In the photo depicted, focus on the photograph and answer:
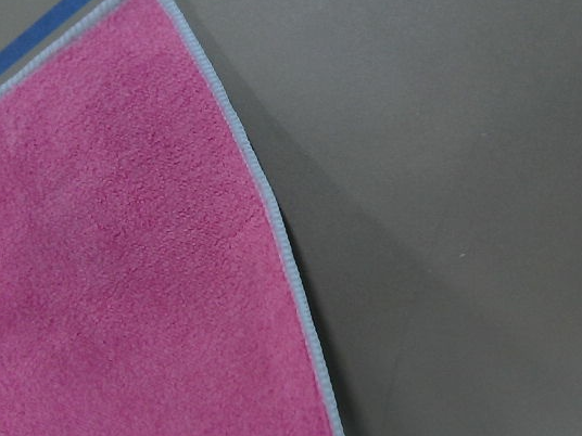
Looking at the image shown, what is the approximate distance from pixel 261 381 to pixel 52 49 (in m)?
0.19

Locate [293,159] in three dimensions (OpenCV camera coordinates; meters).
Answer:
(0.001, -0.026, 0.227)

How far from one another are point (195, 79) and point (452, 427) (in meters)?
0.19

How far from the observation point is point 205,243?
9.27 inches

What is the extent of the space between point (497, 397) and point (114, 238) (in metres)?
0.19

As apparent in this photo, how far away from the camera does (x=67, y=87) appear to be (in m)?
0.26

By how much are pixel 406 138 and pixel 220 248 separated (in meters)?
0.10

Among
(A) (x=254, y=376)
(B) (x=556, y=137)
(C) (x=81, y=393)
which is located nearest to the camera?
(B) (x=556, y=137)

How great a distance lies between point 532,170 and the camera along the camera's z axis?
20.2 centimetres

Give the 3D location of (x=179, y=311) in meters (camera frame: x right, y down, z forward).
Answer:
(-0.052, 0.044, 0.237)

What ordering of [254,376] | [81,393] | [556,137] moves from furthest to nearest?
[81,393] > [254,376] > [556,137]

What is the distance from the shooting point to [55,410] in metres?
0.25

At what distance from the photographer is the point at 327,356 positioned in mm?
222

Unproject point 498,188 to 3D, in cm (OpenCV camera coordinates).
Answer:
(8.6, -1.2, 20.5)

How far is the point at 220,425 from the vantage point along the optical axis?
0.23 metres

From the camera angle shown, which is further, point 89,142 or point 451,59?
point 89,142

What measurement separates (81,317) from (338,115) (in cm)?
15.7

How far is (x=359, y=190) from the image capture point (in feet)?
0.72

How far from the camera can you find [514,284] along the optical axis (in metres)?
0.20

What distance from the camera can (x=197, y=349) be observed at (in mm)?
234

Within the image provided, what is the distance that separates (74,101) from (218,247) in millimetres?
105

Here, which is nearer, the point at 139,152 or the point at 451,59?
the point at 451,59
